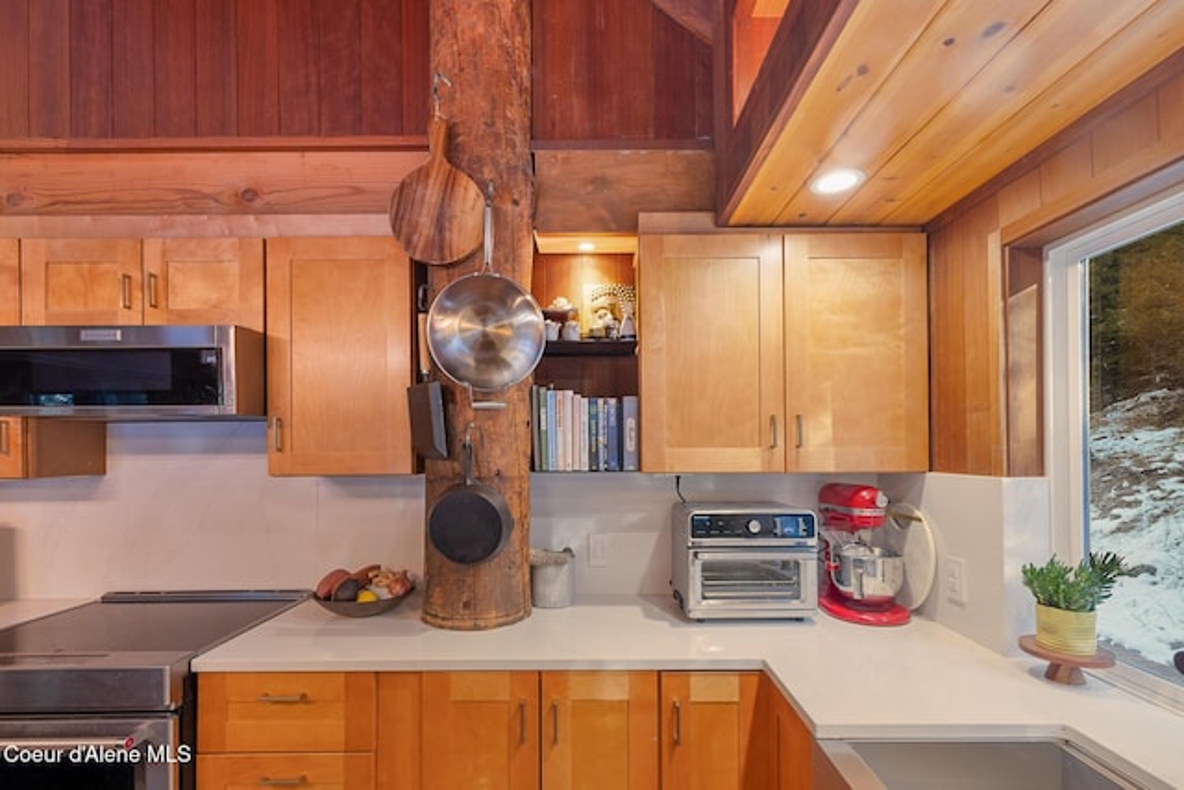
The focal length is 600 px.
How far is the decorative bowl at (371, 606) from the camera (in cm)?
175.0
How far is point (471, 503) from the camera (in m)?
1.616
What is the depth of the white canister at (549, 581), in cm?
187.6
